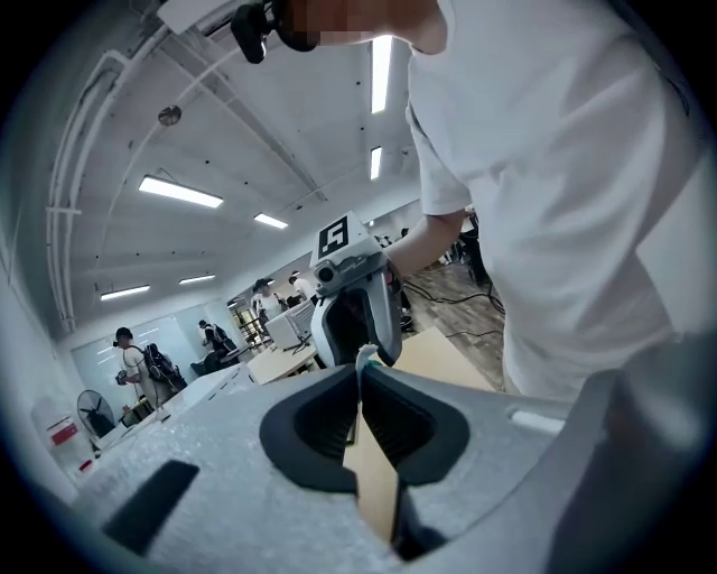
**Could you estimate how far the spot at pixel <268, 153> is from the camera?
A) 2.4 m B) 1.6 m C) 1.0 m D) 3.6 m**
A)

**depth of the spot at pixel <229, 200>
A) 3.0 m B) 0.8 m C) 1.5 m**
A)

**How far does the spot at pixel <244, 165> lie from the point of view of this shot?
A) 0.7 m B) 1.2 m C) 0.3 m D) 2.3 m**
D)

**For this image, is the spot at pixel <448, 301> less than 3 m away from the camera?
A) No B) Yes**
B)

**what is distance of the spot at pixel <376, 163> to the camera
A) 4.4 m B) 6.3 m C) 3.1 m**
C)

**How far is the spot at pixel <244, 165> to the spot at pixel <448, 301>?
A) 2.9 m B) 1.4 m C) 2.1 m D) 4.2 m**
D)

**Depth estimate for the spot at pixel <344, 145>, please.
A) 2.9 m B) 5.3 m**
A)

